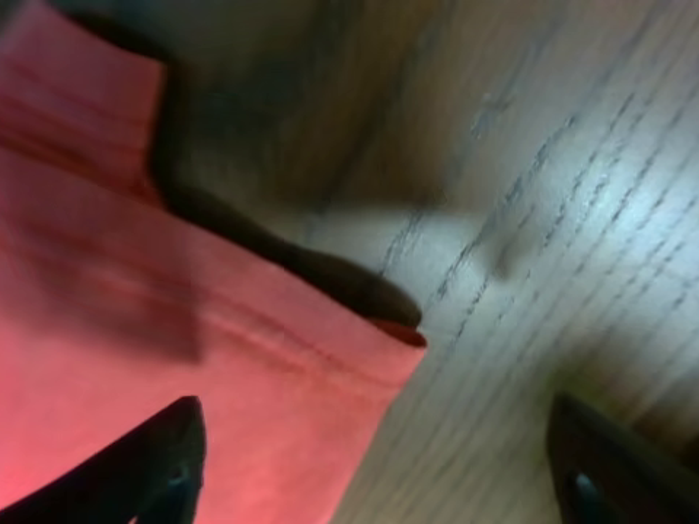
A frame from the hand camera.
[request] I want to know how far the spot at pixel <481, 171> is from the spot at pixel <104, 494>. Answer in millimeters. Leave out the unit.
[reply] 90
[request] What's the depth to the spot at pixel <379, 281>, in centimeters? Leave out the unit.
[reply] 12.0
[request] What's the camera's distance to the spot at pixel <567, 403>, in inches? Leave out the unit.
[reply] 3.4
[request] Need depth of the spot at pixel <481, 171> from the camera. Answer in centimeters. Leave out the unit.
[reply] 10.4
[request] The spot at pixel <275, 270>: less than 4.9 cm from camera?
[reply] no
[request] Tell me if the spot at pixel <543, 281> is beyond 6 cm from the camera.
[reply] yes
